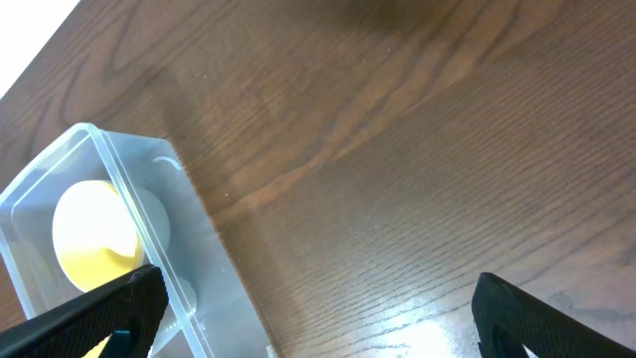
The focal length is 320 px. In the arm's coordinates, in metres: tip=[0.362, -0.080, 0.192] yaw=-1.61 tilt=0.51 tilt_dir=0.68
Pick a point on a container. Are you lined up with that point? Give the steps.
Container: pixel (211, 327)
Spot straight below the gripper: (394, 206)
Offset right in the picture ≈ -0.200 m
Offset up in the picture ≈ -0.151 m
Picture right, in the arm's axes = (cos(yaw), sin(yaw)) = (cos(-1.61), sin(-1.61)) = (-0.039, -0.999)
Picture up, in the arm's axes = (-sin(yaw), cos(yaw)) = (0.999, -0.039)
Move = offset right * picture right + offset up * picture up = -0.200 * (-0.039, -0.999) + (-0.151) * (0.999, -0.039) = (-0.143, 0.206) m
Target = tip + move = (0.362, -0.080) + (-0.143, 0.206) = (0.219, 0.126) m
Distance to move = sqrt((-0.143)^2 + 0.206^2) = 0.251 m
Lined up (within 0.02 m)? 0.251 >= 0.02, so no
